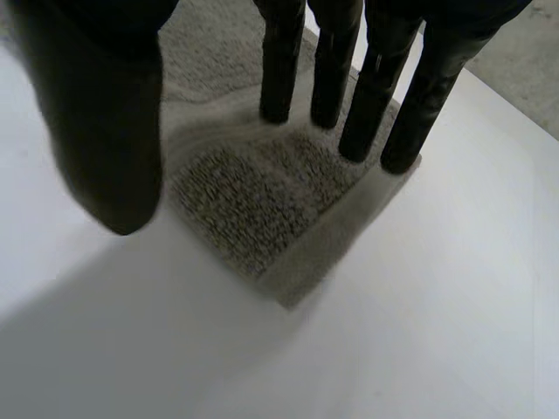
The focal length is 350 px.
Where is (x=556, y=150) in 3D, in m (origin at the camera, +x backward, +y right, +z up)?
(-0.484, 0.398, 0.080)

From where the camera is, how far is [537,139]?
48.8cm

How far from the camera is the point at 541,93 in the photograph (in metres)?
0.520

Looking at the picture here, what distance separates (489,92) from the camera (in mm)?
525

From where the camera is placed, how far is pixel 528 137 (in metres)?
0.479

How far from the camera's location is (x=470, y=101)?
48.0 cm

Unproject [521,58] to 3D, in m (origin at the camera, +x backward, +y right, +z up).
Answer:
(-0.514, 0.369, 0.224)

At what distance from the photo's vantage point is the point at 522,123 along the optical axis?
1.646 ft

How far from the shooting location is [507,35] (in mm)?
509

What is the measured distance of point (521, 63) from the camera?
0.516m

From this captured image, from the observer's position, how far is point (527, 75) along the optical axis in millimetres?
519
